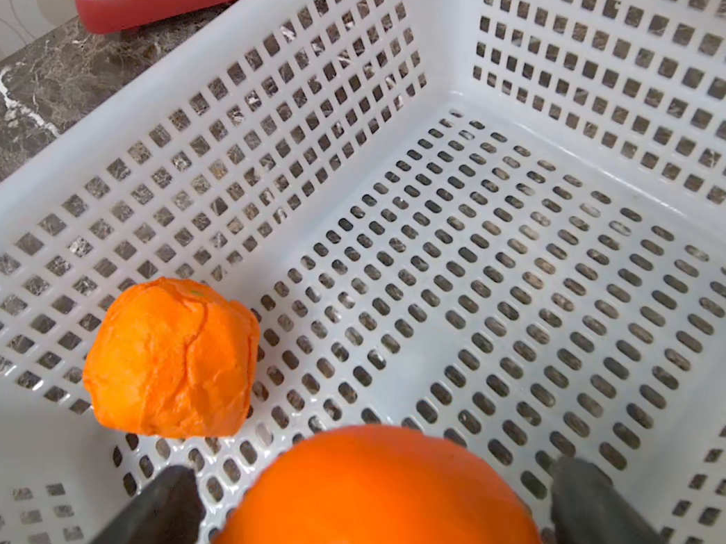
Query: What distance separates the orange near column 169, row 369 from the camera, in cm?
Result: About 17.2 cm from the camera.
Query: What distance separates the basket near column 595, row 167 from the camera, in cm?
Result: About 24.5 cm from the camera.
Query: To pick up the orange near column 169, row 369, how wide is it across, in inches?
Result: Best guess: 2.5 in.
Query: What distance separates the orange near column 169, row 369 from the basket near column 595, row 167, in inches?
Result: Somewhere around 8.6 in.
